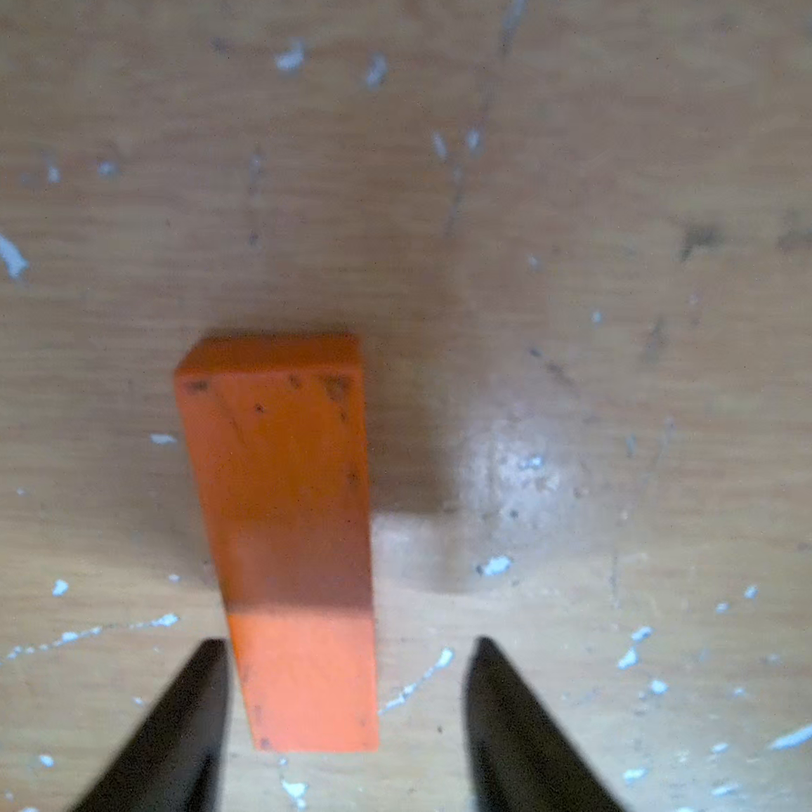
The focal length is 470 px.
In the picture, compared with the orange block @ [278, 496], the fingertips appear lower.
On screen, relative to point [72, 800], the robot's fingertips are higher.
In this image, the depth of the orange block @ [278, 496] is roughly 3 inches.
